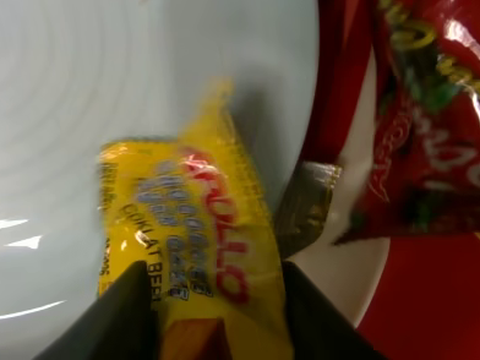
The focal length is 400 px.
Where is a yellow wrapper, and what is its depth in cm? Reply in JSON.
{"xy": [185, 212], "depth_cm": 8.1}
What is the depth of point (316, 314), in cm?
6.7
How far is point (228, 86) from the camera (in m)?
0.12
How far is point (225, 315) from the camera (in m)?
0.07
